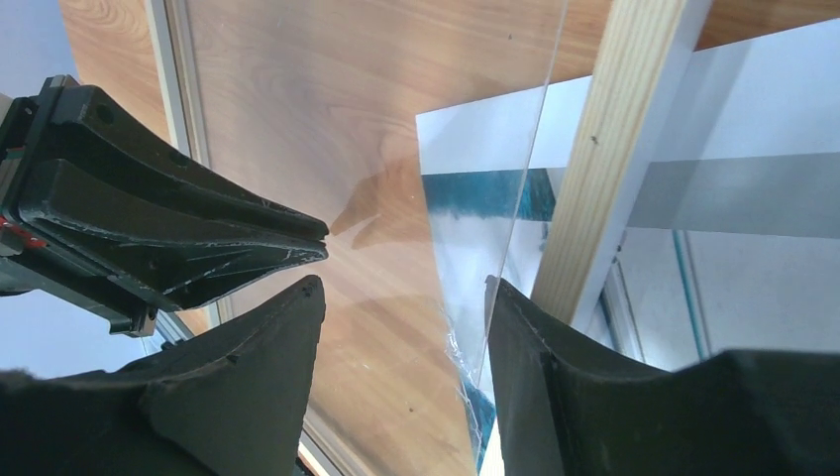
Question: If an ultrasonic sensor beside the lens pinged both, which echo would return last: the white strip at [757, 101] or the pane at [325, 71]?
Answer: The pane

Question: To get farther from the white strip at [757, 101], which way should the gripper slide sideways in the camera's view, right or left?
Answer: Left

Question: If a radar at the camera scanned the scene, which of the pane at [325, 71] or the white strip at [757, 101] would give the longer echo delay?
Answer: The pane

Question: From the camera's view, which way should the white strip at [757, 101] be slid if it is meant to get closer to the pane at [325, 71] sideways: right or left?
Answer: Left

